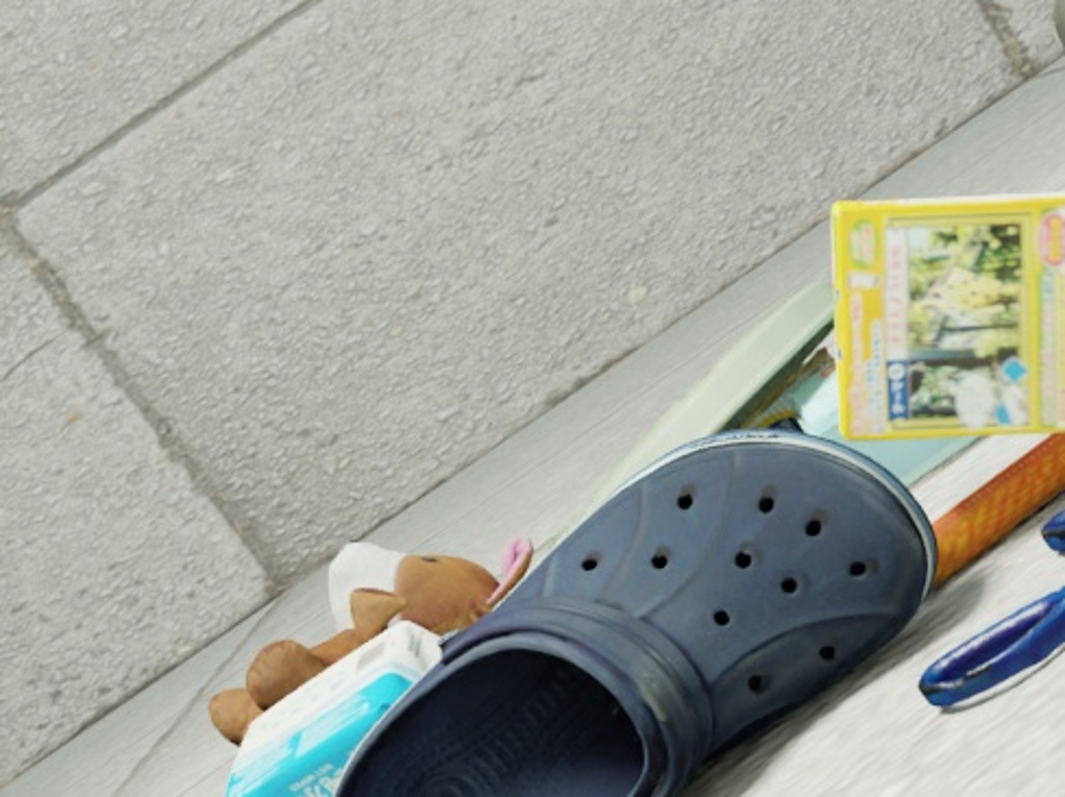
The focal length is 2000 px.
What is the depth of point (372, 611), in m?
1.114
